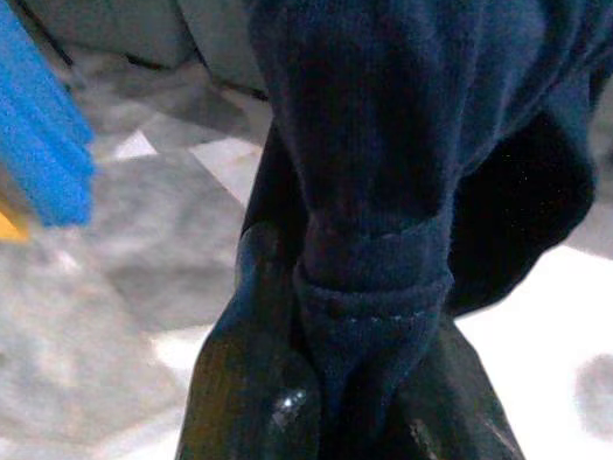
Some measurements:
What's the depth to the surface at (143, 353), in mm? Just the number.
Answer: 818
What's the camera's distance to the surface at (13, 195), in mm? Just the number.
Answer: 758
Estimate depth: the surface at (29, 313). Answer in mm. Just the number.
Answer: 868
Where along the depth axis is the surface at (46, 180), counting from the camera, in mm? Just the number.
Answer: 709
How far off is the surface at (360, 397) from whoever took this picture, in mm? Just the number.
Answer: 62
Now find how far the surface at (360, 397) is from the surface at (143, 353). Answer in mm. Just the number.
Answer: 835
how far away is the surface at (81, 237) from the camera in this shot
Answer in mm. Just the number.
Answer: 951
